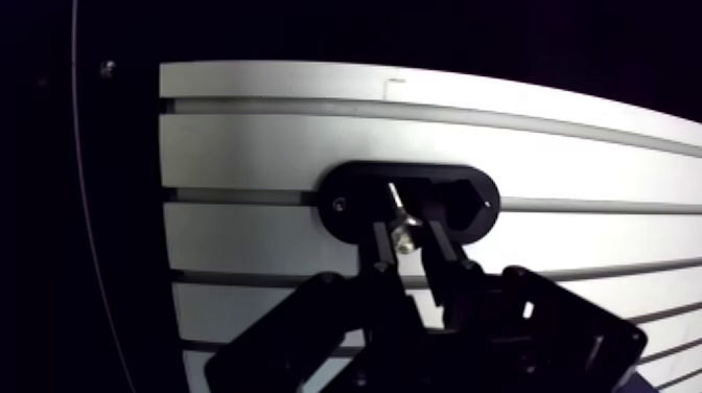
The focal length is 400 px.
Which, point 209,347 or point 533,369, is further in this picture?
point 209,347

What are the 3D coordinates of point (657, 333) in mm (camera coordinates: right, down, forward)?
(299, 124, 268)

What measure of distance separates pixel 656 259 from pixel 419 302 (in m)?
0.211

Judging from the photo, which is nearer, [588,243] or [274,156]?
[274,156]

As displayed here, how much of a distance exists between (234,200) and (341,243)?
65 mm

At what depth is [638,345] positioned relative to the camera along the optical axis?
0.087 m

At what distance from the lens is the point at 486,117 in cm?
22.1

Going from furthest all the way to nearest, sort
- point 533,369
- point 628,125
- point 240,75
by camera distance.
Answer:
point 628,125 → point 240,75 → point 533,369

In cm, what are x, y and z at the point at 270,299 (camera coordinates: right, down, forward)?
(-3.9, 5.8, 23.1)

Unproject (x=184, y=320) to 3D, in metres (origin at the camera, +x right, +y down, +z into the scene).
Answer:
(-0.095, 0.075, 0.231)

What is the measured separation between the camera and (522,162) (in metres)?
0.222

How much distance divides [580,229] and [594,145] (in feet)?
0.188

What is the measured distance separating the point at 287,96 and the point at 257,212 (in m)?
0.065

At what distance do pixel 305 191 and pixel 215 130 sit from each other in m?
0.060

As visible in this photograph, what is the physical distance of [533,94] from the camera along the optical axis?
213mm

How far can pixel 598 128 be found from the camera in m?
0.225

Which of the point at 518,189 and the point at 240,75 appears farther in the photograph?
the point at 518,189

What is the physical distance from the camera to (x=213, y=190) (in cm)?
22.0

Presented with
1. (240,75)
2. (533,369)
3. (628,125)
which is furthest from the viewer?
(628,125)

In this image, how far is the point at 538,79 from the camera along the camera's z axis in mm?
212

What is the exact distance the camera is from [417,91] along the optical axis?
20.9 centimetres

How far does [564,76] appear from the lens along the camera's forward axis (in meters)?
0.213
